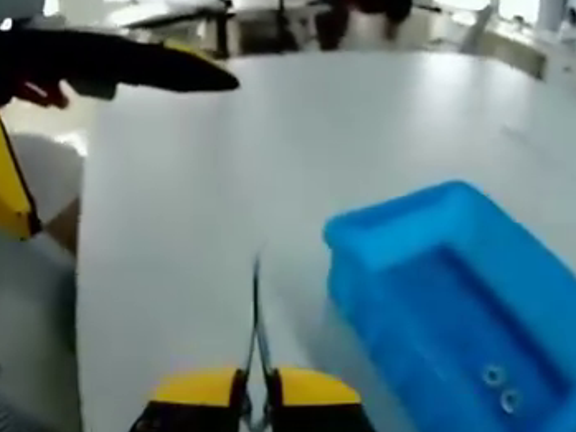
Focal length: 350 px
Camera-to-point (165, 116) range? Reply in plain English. Roughly 440 mm.
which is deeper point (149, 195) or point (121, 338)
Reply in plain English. Point (149, 195) is deeper.
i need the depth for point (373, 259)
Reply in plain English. Depth: 223 mm.
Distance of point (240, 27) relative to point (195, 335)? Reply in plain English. Approximately 2768 mm.
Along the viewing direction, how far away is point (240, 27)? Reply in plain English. Somewhere near 2456 mm.
